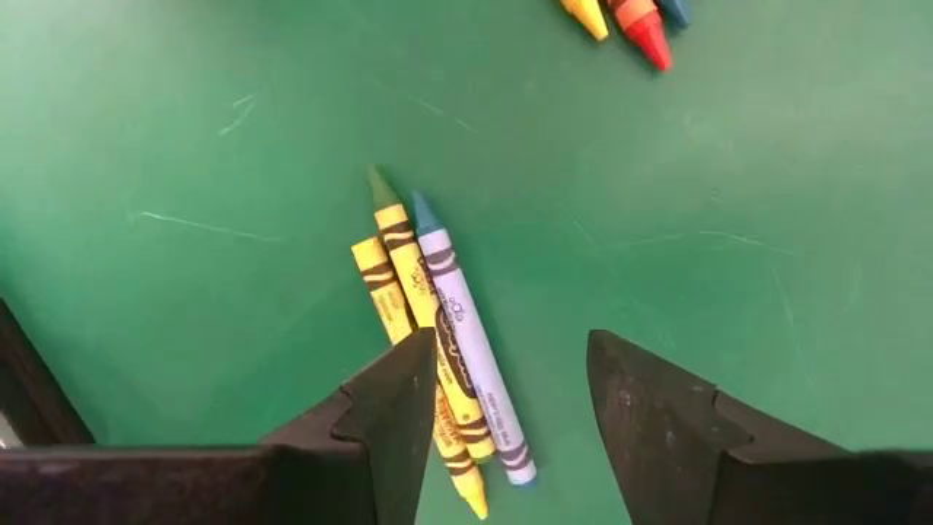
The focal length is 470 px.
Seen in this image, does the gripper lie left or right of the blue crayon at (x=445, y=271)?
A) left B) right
B
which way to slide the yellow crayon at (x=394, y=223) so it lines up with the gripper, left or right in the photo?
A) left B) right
B
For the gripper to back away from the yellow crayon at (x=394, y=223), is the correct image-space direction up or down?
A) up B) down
B
